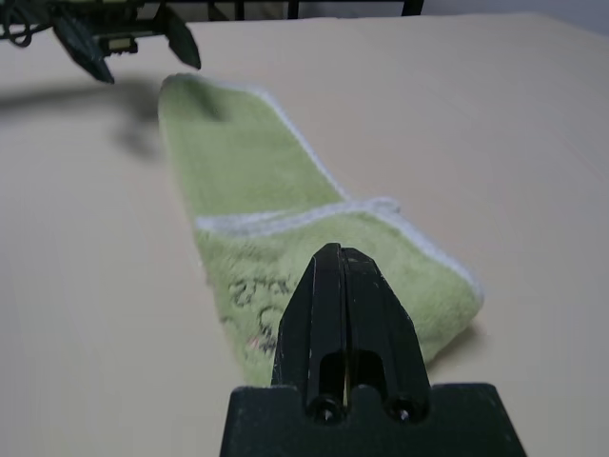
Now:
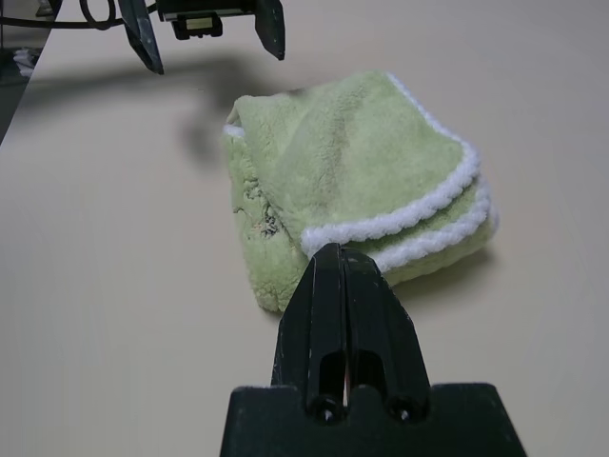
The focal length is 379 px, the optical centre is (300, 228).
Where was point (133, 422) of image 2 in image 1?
[63, 407]
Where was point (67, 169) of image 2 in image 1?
out of view
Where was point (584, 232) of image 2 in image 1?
[450, 228]
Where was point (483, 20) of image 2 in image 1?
[383, 59]
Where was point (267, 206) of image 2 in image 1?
moved
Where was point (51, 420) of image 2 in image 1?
out of view
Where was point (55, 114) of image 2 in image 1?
out of view
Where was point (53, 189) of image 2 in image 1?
out of view
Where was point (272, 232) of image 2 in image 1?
moved
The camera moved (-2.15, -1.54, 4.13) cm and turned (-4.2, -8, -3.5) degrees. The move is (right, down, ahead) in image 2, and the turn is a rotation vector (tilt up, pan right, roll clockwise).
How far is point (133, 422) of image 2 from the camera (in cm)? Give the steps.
Same point in image 1: (63, 407)
Lens distortion: small
With the camera's turn undone = (63, 407) rotated by (4.2, 8, 3.5) degrees = (128, 351)
Disparity in y = 351 - 422 = -71 px
Pixels from centre = 351 - 228 = 123 px
Depth = (focal length * move down - pixels from centre * move ahead) / disparity = (379 * (-1.54) - 123 * 4.13) / (-71) = (-583.66 - 507.99) / (-71) = -1091.65 / (-71) = 15.4 cm
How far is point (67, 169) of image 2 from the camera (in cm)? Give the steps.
Same point in image 1: out of view, so can't triangulate
Estimated depth: about 26.0 cm
